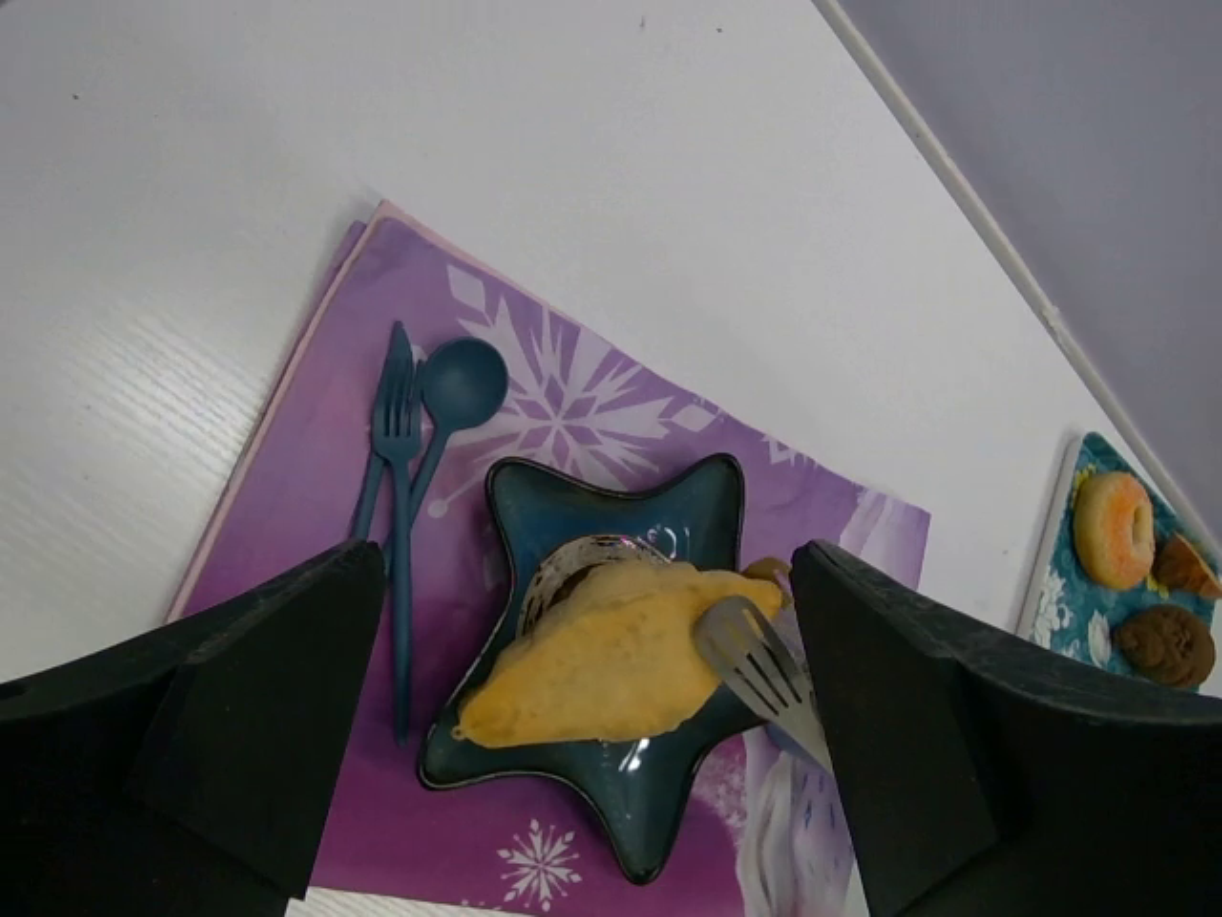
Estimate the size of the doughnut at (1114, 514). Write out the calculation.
Real size ≈ 9.4 cm
Opposite edges: (1114, 472), (1114, 587)
Apparent size = 587 - 472 = 115 px
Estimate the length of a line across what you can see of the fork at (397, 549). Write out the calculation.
Real size ≈ 19.4 cm
Opposite edges: (397, 323), (397, 744)
Apparent size = 744 - 323 = 421 px
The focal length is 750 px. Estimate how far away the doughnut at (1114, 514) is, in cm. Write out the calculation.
Depth = focal length * real size / apparent size = 750 * 9.4 / 115 = 61.3 cm
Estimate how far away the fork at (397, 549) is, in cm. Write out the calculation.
Depth = focal length * real size / apparent size = 750 * 19.4 / 421 = 34.6 cm
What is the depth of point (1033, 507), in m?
0.602
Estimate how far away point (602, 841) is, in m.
0.381
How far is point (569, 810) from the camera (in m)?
0.376
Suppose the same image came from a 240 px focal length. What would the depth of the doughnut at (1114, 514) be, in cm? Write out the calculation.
Depth = focal length * real size / apparent size = 240 * 9.4 / 115 = 19.6 cm
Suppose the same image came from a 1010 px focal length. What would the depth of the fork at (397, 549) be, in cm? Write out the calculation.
Depth = focal length * real size / apparent size = 1010 * 19.4 / 421 = 46.5 cm
